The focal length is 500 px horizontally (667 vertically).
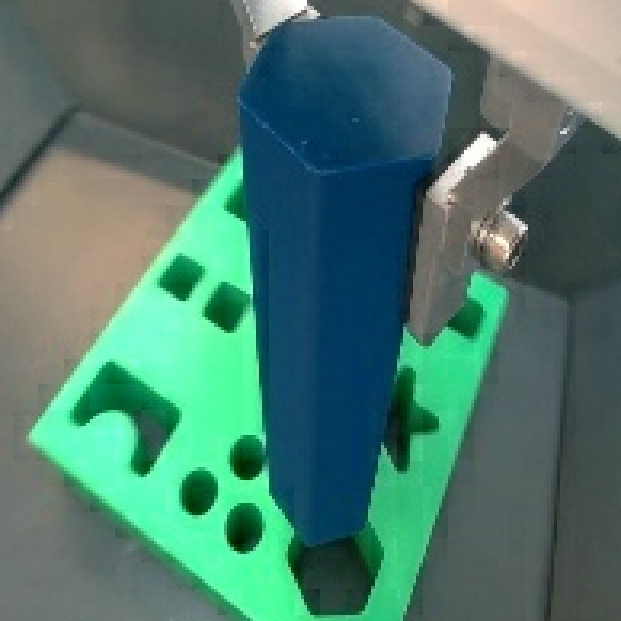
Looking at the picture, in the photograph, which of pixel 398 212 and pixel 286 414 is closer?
pixel 398 212

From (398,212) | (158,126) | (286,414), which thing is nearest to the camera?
(398,212)

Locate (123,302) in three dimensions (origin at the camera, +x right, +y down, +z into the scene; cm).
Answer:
(-15.0, -0.5, 41.1)

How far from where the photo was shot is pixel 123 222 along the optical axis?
0.449 metres

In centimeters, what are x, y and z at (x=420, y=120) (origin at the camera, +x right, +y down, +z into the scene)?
(2.7, -3.5, 12.2)

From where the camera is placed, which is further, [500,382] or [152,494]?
[500,382]

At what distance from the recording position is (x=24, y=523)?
1.085 feet

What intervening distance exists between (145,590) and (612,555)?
11.31 inches

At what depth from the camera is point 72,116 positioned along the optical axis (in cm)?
51.1

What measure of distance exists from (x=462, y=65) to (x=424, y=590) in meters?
0.277

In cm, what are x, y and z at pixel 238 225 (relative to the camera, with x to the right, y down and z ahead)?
(-5.4, -4.8, 38.1)

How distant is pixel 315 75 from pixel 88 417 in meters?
0.262

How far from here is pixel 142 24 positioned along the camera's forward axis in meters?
0.447

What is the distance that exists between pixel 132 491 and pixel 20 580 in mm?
96

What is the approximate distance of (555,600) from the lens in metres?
0.300

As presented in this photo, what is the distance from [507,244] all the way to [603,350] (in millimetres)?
312

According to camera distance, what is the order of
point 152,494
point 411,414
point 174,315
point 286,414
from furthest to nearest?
point 174,315 > point 411,414 > point 152,494 > point 286,414

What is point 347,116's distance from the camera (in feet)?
0.400

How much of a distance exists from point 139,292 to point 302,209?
0.853ft

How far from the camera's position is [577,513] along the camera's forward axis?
0.316 metres

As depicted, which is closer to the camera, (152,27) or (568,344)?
(568,344)

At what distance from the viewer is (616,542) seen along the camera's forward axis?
0.947 feet

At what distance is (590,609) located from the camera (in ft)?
0.922
